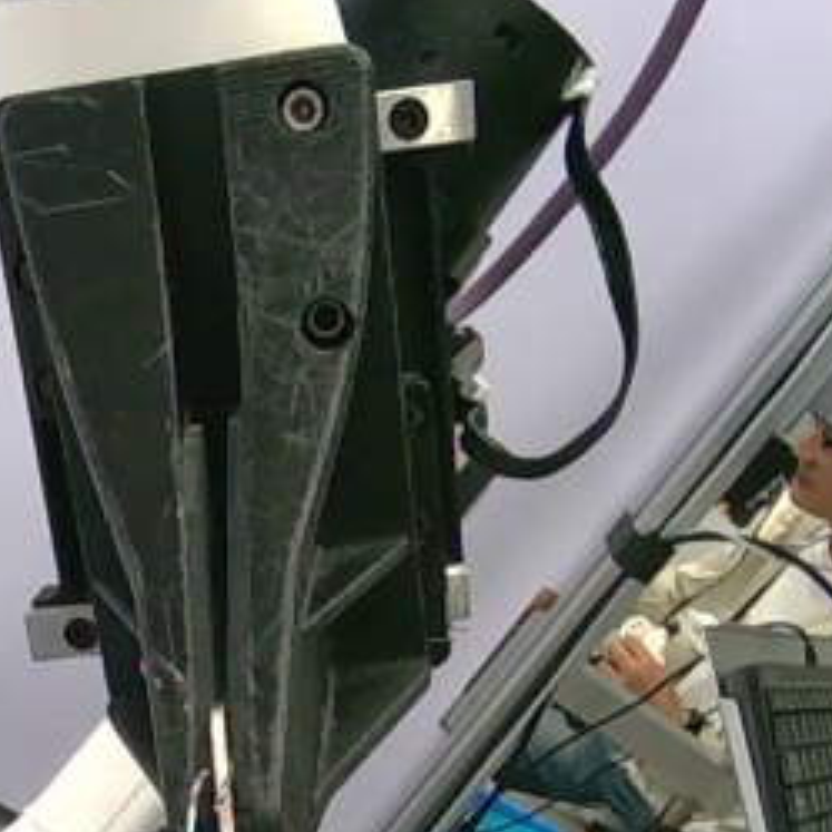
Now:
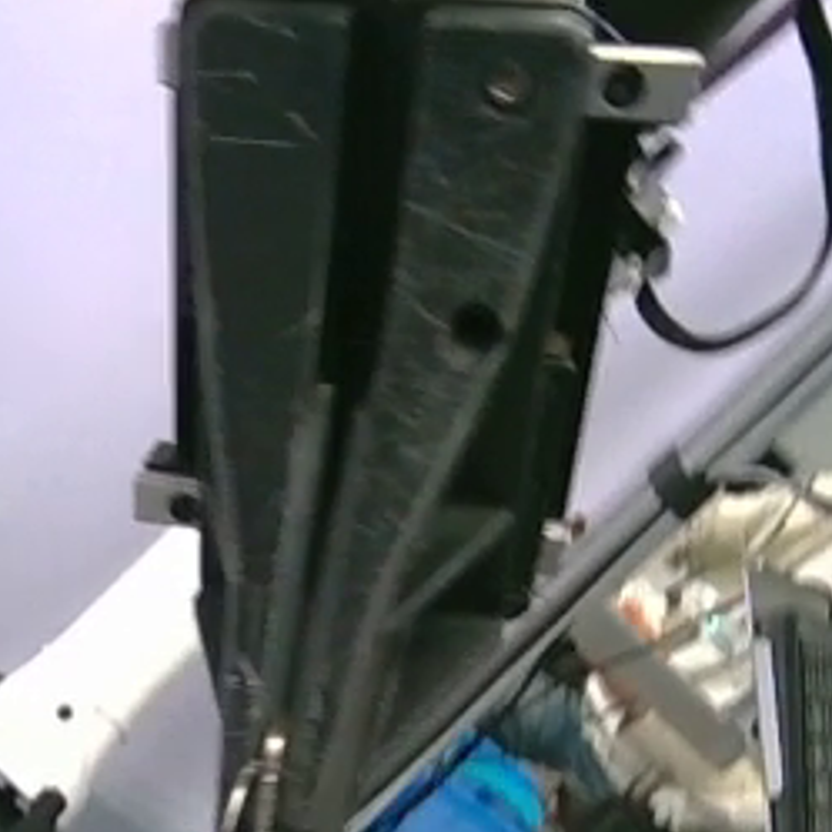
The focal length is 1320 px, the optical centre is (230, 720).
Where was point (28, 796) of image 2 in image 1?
out of view
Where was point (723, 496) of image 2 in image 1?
[681, 554]
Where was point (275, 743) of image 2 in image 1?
moved
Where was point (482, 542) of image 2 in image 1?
moved
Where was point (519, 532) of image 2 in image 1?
moved
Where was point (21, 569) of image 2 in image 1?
[15, 705]
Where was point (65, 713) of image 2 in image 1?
out of view
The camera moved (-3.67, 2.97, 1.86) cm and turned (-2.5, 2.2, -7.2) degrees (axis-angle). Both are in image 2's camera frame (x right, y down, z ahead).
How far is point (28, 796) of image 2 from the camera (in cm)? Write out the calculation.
In image 1: out of view, so can't triangulate
Depth: about 54.8 cm
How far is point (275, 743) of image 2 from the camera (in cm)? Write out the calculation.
In image 1: it moved, so can't triangulate
Depth: about 17.9 cm
